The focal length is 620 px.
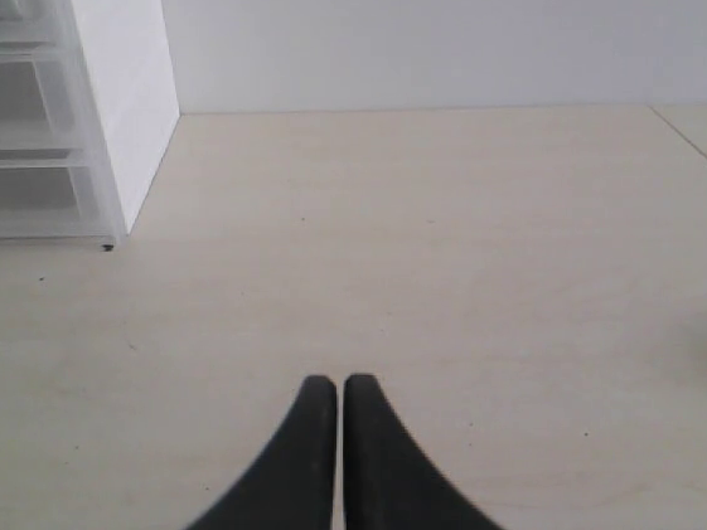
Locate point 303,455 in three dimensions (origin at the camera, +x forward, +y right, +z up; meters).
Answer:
(0.086, -0.007, -0.026)

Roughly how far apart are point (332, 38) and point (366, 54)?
38 millimetres

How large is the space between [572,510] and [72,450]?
0.815 ft

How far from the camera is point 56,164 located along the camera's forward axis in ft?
1.40

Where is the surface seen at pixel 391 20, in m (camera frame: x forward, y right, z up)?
(0.608, 0.037, 0.240)

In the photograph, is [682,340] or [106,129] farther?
[106,129]

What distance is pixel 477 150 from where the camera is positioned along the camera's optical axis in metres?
0.60

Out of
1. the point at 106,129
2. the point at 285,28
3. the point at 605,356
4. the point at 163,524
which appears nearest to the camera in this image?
the point at 163,524

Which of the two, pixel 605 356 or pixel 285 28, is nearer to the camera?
pixel 605 356

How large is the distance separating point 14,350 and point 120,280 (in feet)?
0.27

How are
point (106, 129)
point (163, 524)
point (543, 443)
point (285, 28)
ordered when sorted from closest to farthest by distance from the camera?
1. point (163, 524)
2. point (543, 443)
3. point (106, 129)
4. point (285, 28)

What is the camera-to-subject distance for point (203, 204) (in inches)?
20.33

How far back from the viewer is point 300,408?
101 mm

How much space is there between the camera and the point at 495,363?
37.0cm

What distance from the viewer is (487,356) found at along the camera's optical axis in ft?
1.23

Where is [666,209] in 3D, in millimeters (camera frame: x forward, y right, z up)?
(507, 252, 45)

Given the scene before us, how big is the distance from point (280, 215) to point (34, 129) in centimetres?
18.4

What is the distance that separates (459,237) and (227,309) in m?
0.18

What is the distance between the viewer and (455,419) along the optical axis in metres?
0.34

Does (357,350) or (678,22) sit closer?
(357,350)

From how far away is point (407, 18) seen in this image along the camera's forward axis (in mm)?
607

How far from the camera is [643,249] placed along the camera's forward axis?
0.46 metres

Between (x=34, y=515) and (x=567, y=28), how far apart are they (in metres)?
0.60
